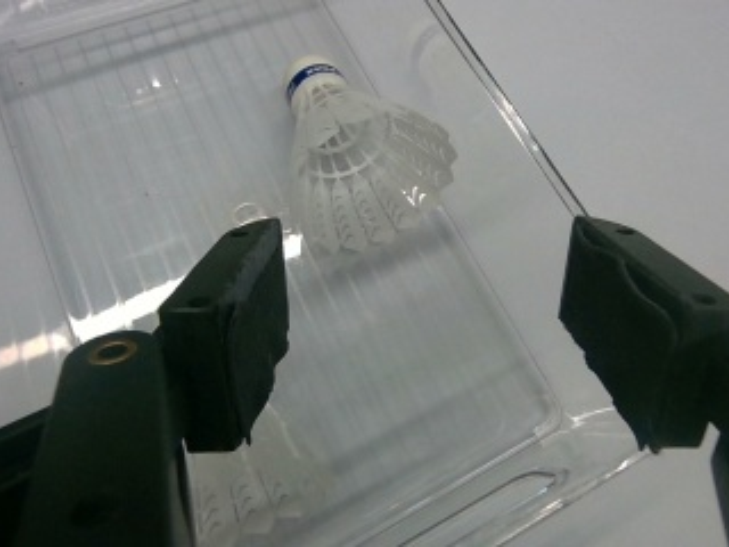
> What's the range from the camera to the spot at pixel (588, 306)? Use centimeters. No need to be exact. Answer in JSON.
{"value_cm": 10}
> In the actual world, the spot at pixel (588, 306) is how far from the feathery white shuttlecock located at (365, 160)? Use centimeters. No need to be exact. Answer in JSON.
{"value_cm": 13}
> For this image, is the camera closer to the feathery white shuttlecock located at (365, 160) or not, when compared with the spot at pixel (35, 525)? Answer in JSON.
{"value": false}
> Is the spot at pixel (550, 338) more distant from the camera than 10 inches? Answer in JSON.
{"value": false}
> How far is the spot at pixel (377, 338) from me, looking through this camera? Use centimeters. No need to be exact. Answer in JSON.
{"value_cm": 19}
